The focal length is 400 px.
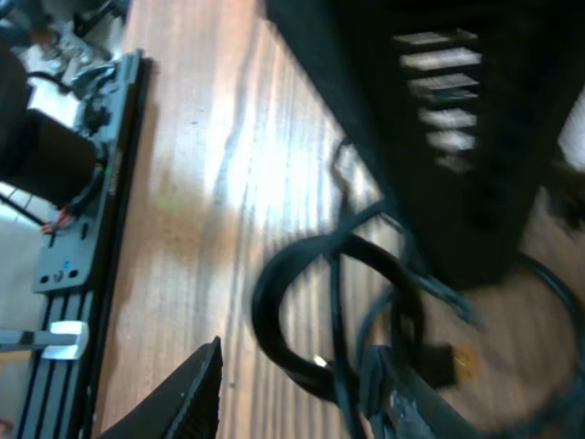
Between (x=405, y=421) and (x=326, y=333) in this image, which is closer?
(x=405, y=421)

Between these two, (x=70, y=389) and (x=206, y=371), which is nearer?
(x=206, y=371)

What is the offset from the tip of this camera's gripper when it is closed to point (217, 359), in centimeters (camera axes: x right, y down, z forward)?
(-1.8, -0.3, -0.4)

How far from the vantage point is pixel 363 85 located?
0.06 m

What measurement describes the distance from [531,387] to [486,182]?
142 millimetres

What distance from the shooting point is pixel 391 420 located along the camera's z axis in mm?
77

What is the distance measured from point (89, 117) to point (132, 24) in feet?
0.55

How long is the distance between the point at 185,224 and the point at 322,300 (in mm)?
130

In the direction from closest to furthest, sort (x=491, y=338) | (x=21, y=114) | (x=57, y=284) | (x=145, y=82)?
1. (x=491, y=338)
2. (x=21, y=114)
3. (x=57, y=284)
4. (x=145, y=82)

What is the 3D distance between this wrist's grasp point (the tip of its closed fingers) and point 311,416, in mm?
135

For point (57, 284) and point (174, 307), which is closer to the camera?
point (174, 307)

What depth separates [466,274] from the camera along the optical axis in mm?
80

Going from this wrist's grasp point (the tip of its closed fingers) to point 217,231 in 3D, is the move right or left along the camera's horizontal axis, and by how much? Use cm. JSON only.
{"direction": "left", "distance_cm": 5.5}

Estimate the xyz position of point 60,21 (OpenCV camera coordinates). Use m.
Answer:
(-1.259, -1.075, 2.133)

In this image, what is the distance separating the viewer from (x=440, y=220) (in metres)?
0.08

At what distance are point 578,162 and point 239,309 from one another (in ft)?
0.68

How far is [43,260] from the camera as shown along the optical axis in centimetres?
32.1

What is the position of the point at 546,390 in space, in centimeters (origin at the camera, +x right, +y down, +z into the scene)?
(11.0, 7.4, 16.9)

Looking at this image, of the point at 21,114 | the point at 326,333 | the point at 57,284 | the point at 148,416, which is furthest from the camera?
the point at 57,284

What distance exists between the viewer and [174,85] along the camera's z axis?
1.238 feet

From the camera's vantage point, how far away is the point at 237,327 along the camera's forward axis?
250 mm

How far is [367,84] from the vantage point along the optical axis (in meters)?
0.06

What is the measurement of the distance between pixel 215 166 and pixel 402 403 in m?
0.27

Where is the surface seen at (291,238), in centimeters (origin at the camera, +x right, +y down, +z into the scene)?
(0.0, 1.2, 25.6)

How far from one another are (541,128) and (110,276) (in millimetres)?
312

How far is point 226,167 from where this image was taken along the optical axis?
306 millimetres

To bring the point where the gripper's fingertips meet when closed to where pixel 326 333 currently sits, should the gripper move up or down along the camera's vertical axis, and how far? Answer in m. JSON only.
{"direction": "down", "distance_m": 0.030}
